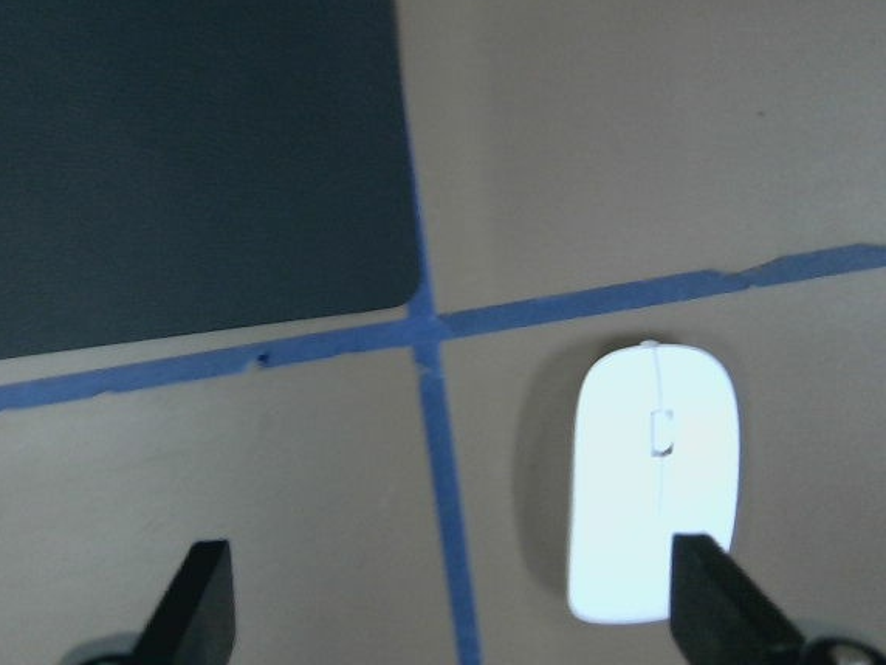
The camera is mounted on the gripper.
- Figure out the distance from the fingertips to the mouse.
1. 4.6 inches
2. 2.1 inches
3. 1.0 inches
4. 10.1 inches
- 1.
